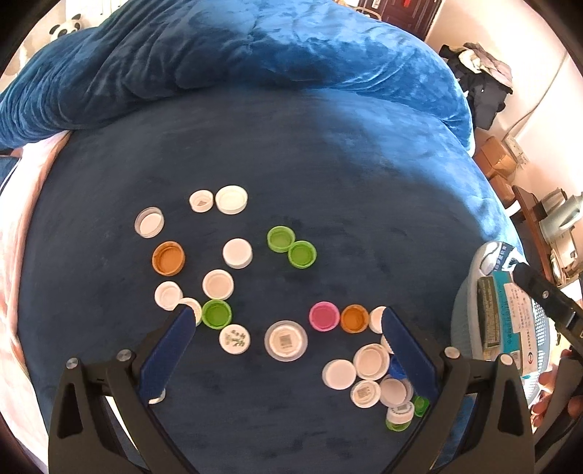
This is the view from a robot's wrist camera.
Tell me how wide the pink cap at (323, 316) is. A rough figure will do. About 3cm.
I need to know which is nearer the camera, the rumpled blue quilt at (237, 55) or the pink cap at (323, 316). The pink cap, I think.
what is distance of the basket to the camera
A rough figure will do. Looks like 19cm.
